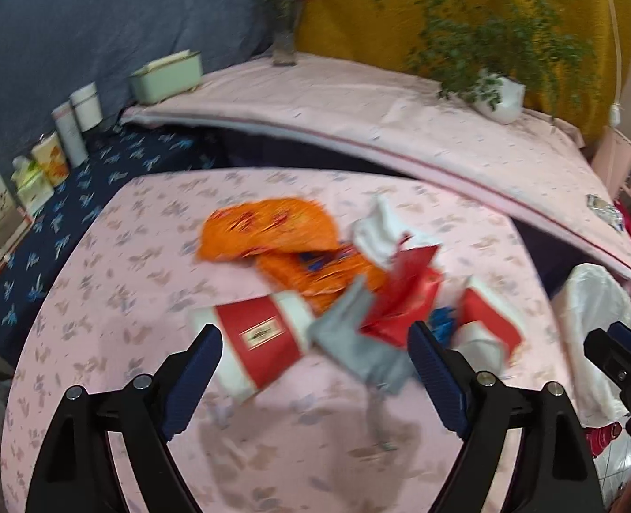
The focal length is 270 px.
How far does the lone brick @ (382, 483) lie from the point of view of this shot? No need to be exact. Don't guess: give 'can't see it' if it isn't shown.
can't see it
Find an orange wrapper. Give the pixel, then the depth in mm. Don't guess: give 'can't see it' if it isn't shown.
(268, 228), 262 millimeters
Is the worktop @ (105, 299) farther from the camera than the point at (342, 192), or is it the other way around? Don't guess: give 'can't see it' if it isn't shown.
The point at (342, 192).
What's the distance to the point at (170, 187) from the camera position? No need to be exact.
387 millimeters.
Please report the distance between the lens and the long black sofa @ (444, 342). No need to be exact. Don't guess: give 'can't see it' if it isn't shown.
can't see it
